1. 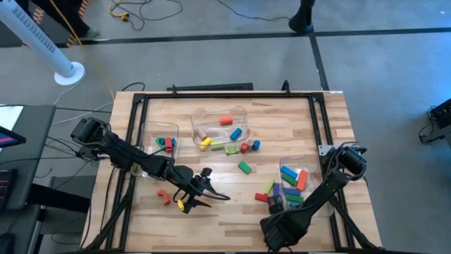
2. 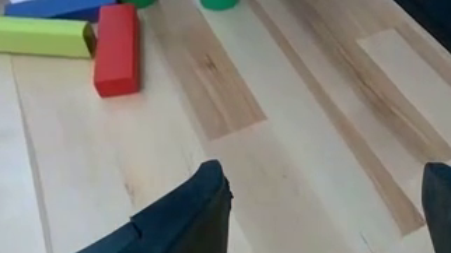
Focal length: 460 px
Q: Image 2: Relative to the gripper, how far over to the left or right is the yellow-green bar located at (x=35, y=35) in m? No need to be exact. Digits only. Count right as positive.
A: -0.17
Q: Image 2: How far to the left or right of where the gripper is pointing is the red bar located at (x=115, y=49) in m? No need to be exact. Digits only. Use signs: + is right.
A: -0.12
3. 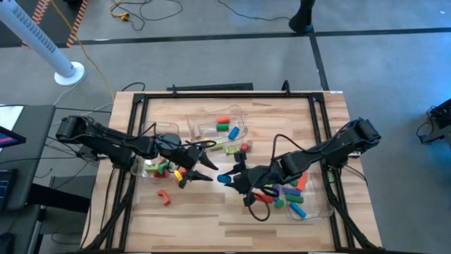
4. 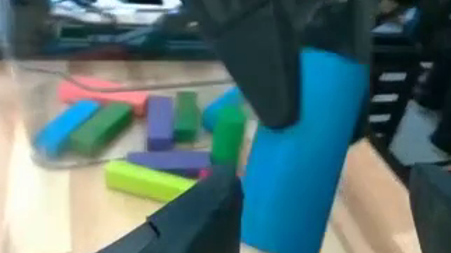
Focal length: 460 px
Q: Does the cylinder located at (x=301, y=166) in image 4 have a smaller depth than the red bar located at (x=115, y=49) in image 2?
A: yes
